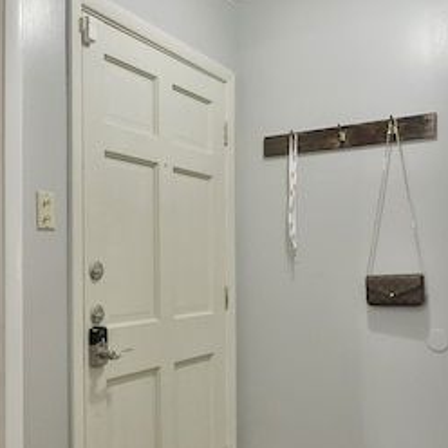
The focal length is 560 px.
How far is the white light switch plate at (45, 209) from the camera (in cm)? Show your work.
Opposite edges: (44, 191), (46, 231)
Actual size: about 12.4 cm
Size in pixels = sqrt((46 - 44)^2 + (231 - 191)^2) = 40 px
Distance = focal length * actual size / size in pixels = 560 * 12.4 / 40 = 173.6 cm
